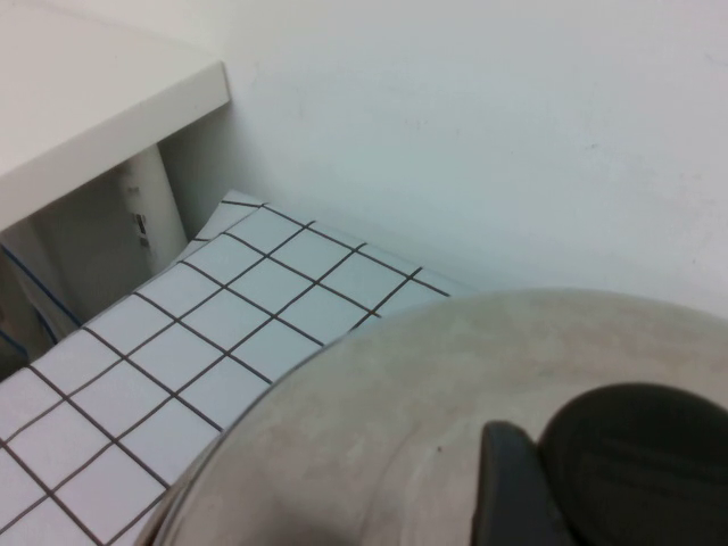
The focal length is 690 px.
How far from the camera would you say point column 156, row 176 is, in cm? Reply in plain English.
Relative to the camera, point column 156, row 176 sits at a depth of 57.9 cm.

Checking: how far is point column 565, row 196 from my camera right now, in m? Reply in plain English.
Looking through the camera, point column 565, row 196 is about 0.409 m away.

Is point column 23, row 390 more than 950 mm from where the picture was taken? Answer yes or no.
No

